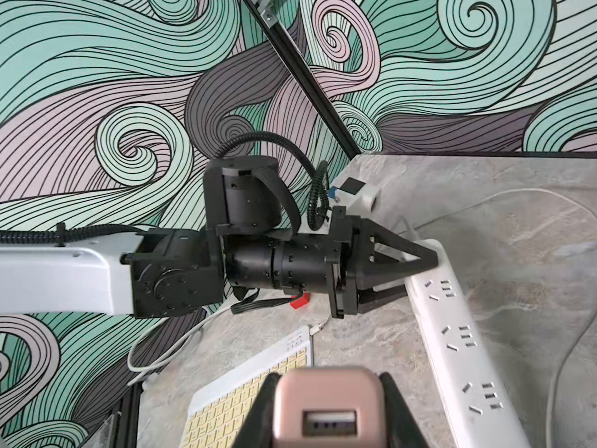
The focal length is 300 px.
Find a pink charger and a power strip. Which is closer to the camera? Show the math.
Pink charger: pixel (330, 422), depth ≈ 7.5 cm
Power strip: pixel (460, 352), depth ≈ 23.2 cm
Comparison: 7.5 < 23.2
Closer to the camera: pink charger
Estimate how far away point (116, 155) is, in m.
0.62
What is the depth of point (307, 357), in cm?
40.9
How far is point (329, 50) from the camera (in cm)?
62.8
